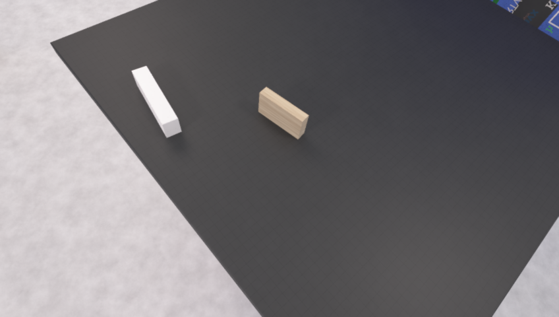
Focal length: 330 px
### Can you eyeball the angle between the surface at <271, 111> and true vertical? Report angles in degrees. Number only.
0

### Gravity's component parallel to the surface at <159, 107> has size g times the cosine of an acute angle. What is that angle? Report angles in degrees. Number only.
90

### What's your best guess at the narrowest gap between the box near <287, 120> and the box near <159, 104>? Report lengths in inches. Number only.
5

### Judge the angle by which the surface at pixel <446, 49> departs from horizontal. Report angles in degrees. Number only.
0

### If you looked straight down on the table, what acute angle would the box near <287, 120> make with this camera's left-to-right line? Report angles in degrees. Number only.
38

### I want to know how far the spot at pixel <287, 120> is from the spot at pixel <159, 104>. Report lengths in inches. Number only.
8

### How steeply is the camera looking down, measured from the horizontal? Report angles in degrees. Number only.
59

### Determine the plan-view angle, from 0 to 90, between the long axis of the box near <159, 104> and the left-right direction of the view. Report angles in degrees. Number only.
57

